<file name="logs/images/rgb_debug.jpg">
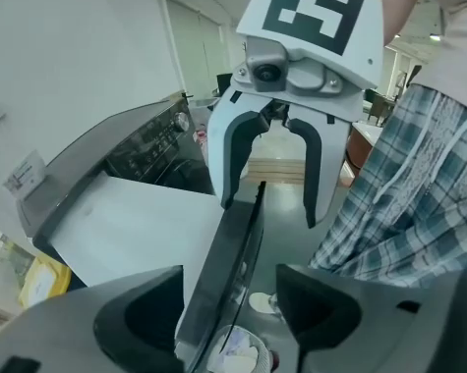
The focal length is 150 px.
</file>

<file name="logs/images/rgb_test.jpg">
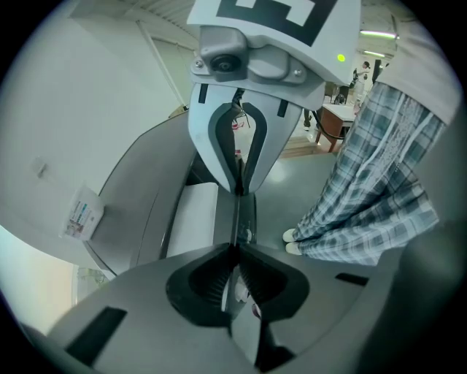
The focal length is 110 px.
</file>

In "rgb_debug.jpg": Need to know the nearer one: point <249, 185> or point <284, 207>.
It looks like point <284, 207> is nearer.
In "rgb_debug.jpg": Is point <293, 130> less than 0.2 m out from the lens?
Yes
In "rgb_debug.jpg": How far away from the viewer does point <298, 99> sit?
Its depth is about 0.12 m.
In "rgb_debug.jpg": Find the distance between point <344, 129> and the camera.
I'd estimate 0.11 m.
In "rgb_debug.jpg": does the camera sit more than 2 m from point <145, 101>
No
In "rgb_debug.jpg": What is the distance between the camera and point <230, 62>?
It's roughly 4.13 m from the lens.
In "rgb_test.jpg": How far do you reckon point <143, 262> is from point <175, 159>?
Around 0.18 m.
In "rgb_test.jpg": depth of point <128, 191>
Around 0.21 m.
